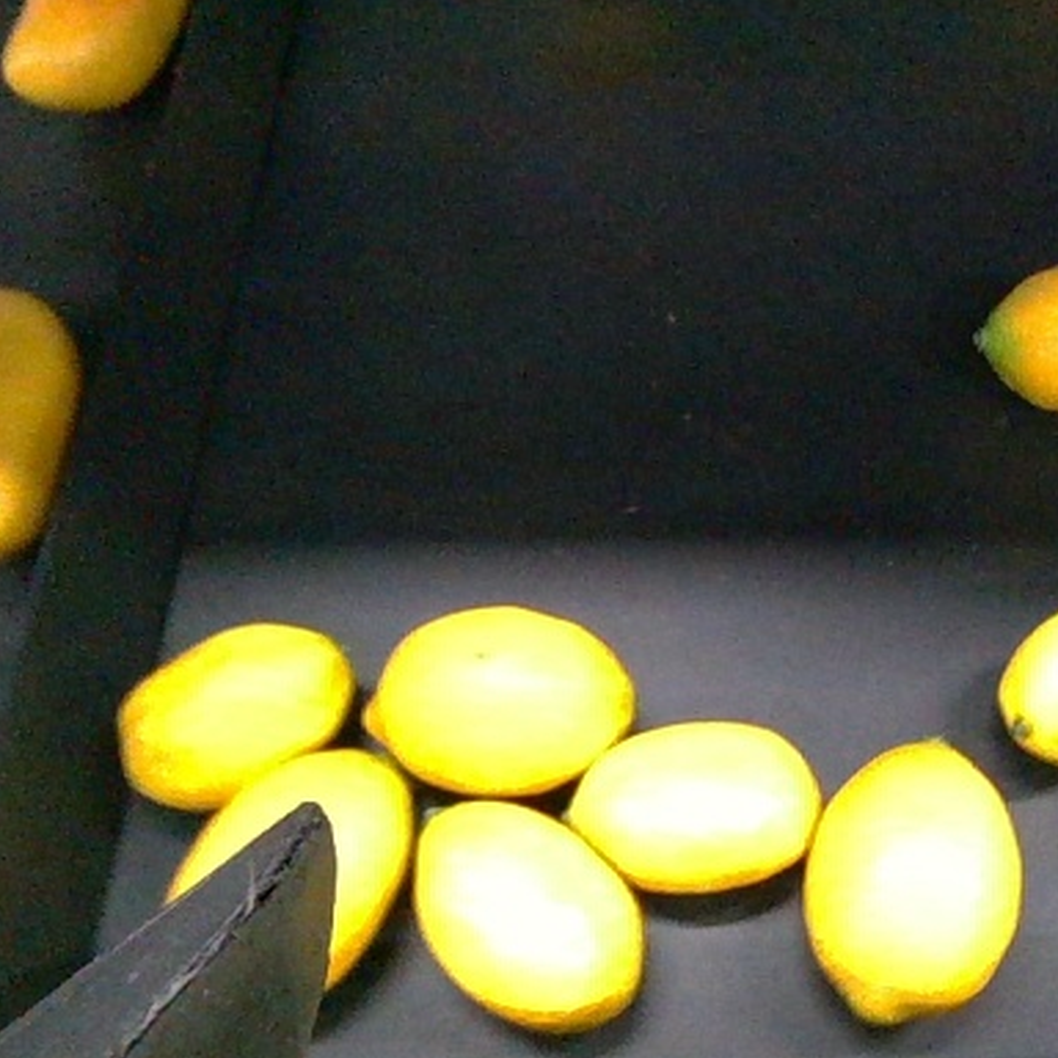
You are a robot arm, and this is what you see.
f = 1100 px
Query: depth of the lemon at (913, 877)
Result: I'd say 33.3 centimeters.
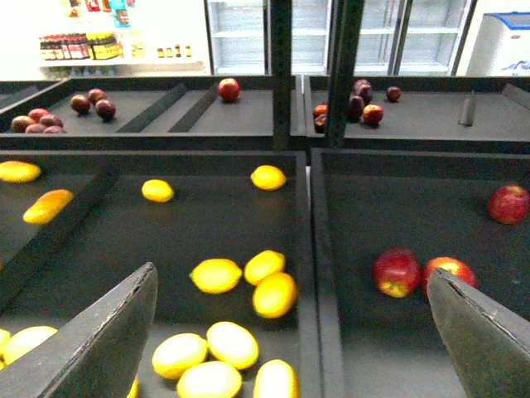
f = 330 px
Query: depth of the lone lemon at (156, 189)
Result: I'd say 84.4 centimeters.
